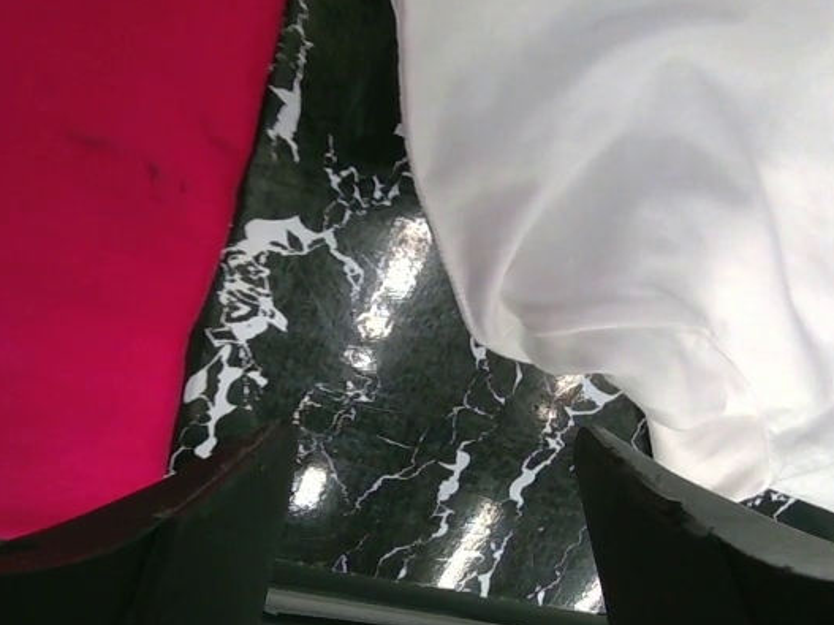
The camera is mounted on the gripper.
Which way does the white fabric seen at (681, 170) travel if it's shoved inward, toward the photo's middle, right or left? left
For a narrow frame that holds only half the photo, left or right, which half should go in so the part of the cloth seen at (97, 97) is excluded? right
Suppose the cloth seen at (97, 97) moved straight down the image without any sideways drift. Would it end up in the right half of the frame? no
